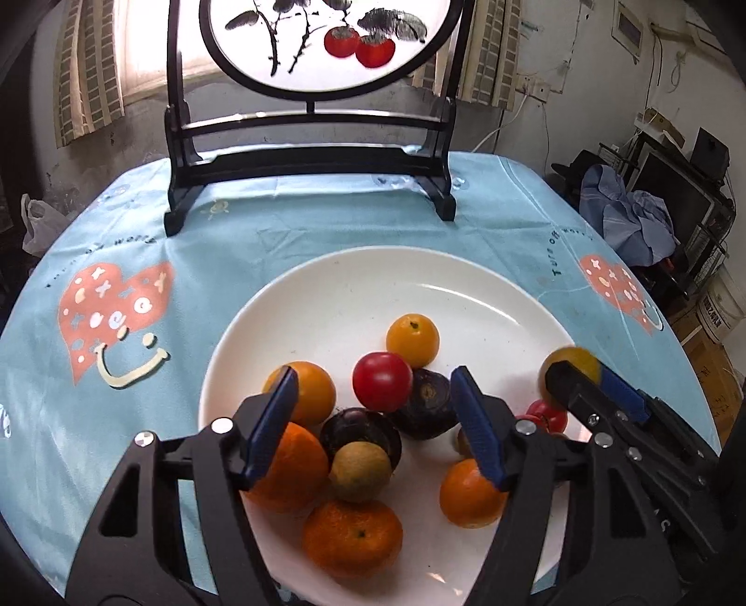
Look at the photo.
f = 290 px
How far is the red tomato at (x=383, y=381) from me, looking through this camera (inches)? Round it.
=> Estimated at 5 inches.
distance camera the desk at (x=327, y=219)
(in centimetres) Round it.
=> Roughly 30 centimetres.
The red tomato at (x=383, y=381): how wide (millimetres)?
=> I'd put it at 30 millimetres.
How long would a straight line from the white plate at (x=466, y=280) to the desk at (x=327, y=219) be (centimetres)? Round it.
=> Just about 16 centimetres.
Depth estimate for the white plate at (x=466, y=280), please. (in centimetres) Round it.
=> Roughly 23 centimetres from the viewpoint.
